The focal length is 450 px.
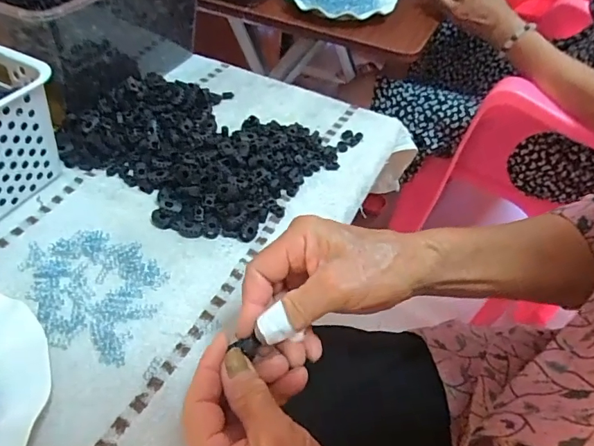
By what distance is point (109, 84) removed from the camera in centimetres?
52.1

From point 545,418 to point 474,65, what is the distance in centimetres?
92.8

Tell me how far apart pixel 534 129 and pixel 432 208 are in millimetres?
206

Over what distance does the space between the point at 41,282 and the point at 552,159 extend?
30.01 inches

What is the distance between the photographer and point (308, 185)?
19.33 inches

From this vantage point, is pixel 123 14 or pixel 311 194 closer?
pixel 311 194

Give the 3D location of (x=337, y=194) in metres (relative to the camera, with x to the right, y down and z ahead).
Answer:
(0.042, -0.031, 0.494)

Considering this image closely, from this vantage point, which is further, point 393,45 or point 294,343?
point 393,45

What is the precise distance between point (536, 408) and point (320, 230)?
0.168 m

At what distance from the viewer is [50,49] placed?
475 millimetres

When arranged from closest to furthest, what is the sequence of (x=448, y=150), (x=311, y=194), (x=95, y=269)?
(x=95, y=269)
(x=311, y=194)
(x=448, y=150)

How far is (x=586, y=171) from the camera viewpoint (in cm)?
76.6

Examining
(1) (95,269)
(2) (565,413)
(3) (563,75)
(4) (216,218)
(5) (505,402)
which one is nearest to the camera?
(2) (565,413)

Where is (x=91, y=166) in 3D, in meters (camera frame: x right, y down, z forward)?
(-0.221, -0.061, 0.472)

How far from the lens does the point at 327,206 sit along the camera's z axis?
1.585ft

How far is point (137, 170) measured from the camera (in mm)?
465

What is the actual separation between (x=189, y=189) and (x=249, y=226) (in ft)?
0.241

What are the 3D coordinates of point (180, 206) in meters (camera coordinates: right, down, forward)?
(-0.115, -0.016, 0.435)

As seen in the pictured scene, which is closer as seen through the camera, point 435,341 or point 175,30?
point 435,341

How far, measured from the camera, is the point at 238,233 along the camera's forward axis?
0.429 meters

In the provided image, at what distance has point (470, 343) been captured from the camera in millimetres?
443

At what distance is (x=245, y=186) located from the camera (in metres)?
0.464

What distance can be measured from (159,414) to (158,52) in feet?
1.661
